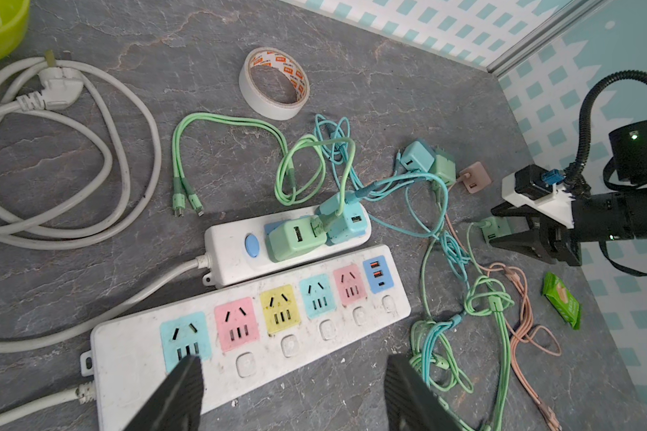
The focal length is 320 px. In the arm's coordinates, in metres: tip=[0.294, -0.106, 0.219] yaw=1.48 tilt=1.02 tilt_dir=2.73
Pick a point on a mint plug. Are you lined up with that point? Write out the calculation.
Mint plug: at (296, 239)
Going straight down, the gripper lands at: (178, 371)
Offset right in the image ≈ 0.070 m
Offset up in the image ≈ 0.092 m
Image right, in the arm's axes = (cos(yaw), sin(yaw)) = (cos(1.48), sin(1.48)) = (0.091, 0.996)
Image up, in the arm's axes = (-sin(yaw), cos(yaw)) = (-0.996, 0.091)
Move = offset right × image right + offset up × image up = 0.070 × (0.091, 0.996) + 0.092 × (-0.996, 0.091) = (-0.085, 0.078) m
Target = tip + move = (0.294, -0.106) + (-0.085, 0.078) = (0.209, -0.028) m
Distance to move = √((-0.085)² + 0.078²) = 0.115 m
Lined up (within 0.02 m)? 0.115 ≥ 0.02, so no
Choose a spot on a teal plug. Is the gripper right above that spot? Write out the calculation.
Teal plug: at (351, 225)
Going straight down, the gripper lands at: (178, 371)
Offset right in the image ≈ 0.127 m
Offset up in the image ≈ 0.113 m
Image right, in the arm's axes = (cos(yaw), sin(yaw)) = (cos(1.48), sin(1.48)) = (0.091, 0.996)
Image up, in the arm's axes = (-sin(yaw), cos(yaw)) = (-0.996, 0.091)
Move = offset right × image right + offset up × image up = 0.127 × (0.091, 0.996) + 0.113 × (-0.996, 0.091) = (-0.101, 0.137) m
Target = tip + move = (0.294, -0.106) + (-0.101, 0.137) = (0.193, 0.031) m
Distance to move = √((-0.101)² + 0.137²) = 0.170 m
Lined up (within 0.02 m)? 0.170 ≥ 0.02, so no
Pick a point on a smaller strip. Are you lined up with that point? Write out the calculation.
Smaller strip: at (229, 255)
Going straight down, the gripper lands at: (178, 371)
Offset right in the image ≈ 0.026 m
Offset up in the image ≈ 0.085 m
Image right, in the arm's axes = (cos(yaw), sin(yaw)) = (cos(1.48), sin(1.48)) = (0.091, 0.996)
Image up, in the arm's axes = (-sin(yaw), cos(yaw)) = (-0.996, 0.091)
Move = offset right × image right + offset up × image up = 0.026 × (0.091, 0.996) + 0.085 × (-0.996, 0.091) = (-0.082, 0.034) m
Target = tip + move = (0.294, -0.106) + (-0.082, 0.034) = (0.212, -0.072) m
Distance to move = √((-0.082)² + 0.034²) = 0.089 m
Lined up (within 0.02 m)? 0.089 ≥ 0.02, so no
